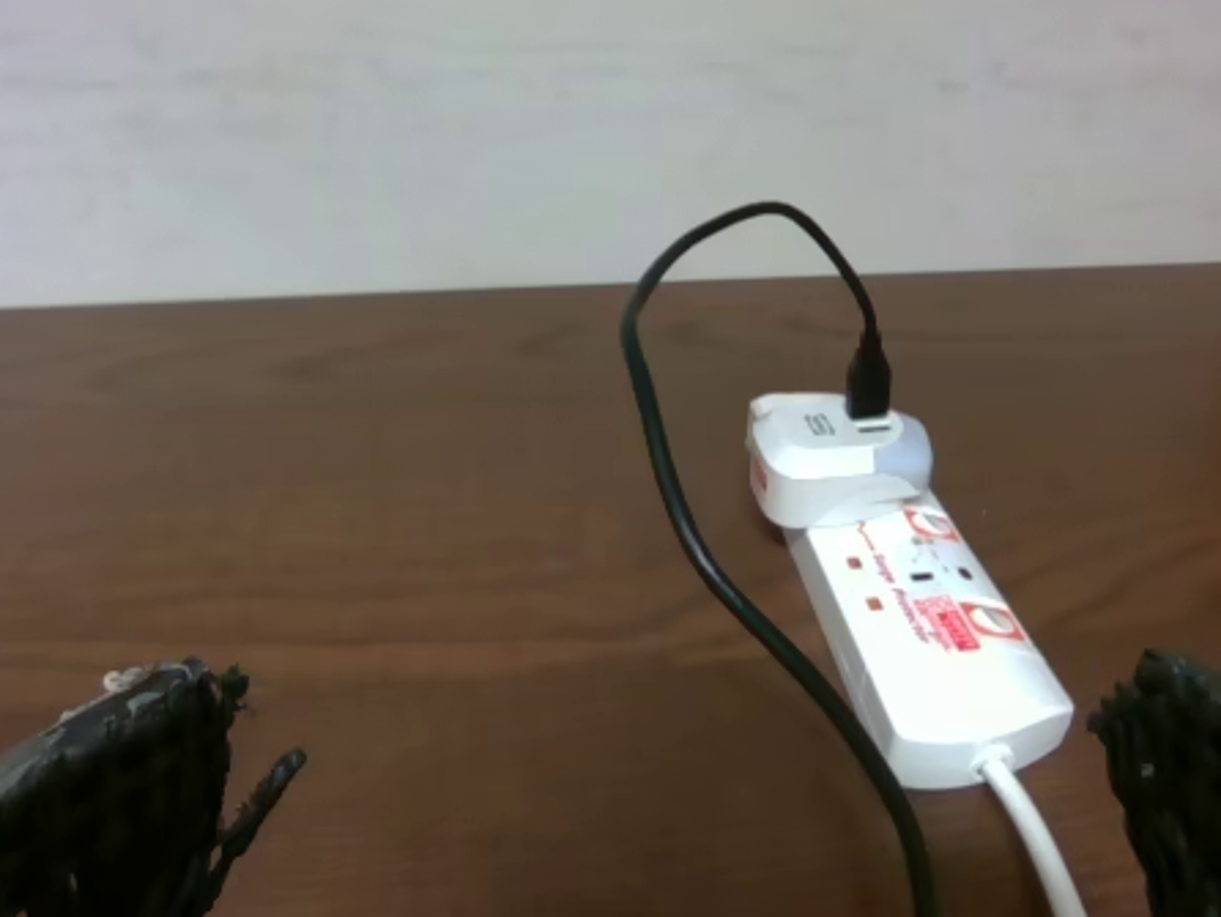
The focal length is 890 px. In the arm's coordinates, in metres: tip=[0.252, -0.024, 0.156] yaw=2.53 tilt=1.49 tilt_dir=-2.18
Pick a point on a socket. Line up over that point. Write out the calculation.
Socket: at (923, 614)
Spot straight below the gripper: below the picture
Offset right in the picture ≈ 0.092 m
Offset up in the picture ≈ 0.173 m
Picture right, in the arm's axes = (cos(yaw), sin(yaw)) = (cos(2.53), sin(2.53)) = (-0.819, 0.574)
Picture up, in the arm's axes = (-sin(yaw), cos(yaw)) = (-0.574, -0.819)
Move = offset right · picture right + offset up · picture up = 0.092 · (-0.819, 0.574) + 0.173 · (-0.574, -0.819) = (-0.175, -0.089) m
New position = tip + move = (0.252, -0.024) + (-0.175, -0.089) = (0.077, -0.113) m
Distance to move = √((-0.175)² + (-0.089)²) = 0.196 m
Lined up before the move (within 0.02 m)? 0.196 ≥ 0.02, so no
